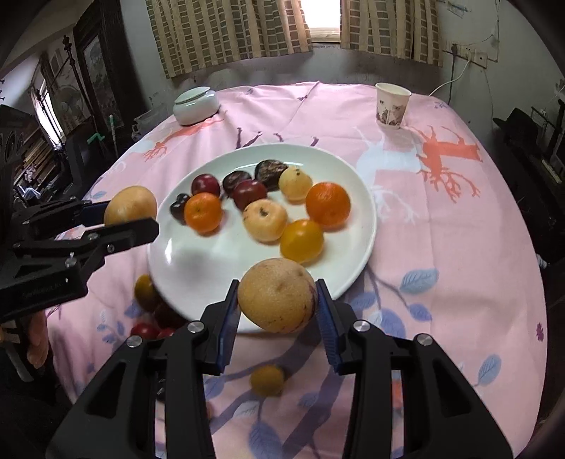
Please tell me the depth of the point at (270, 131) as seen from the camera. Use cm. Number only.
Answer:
39.6
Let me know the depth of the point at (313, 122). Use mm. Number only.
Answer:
400
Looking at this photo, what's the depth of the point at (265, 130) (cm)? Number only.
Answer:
40.4
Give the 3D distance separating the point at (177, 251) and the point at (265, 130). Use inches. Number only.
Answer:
11.7
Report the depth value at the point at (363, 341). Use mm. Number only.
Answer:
68
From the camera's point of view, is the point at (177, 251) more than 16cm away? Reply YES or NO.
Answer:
YES
